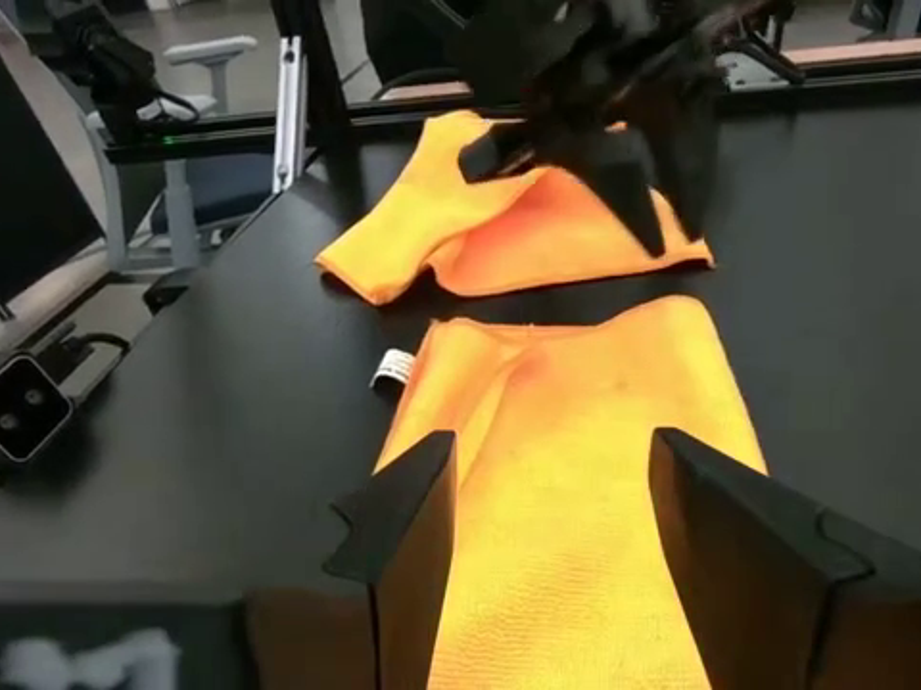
When packing items in order from the camera's right side to its left side, would the gripper be packed before the white label at (398,361)?
yes
When listing objects in order starting from the image's left edge, does the white label at (398,361) come before or after the gripper?
before
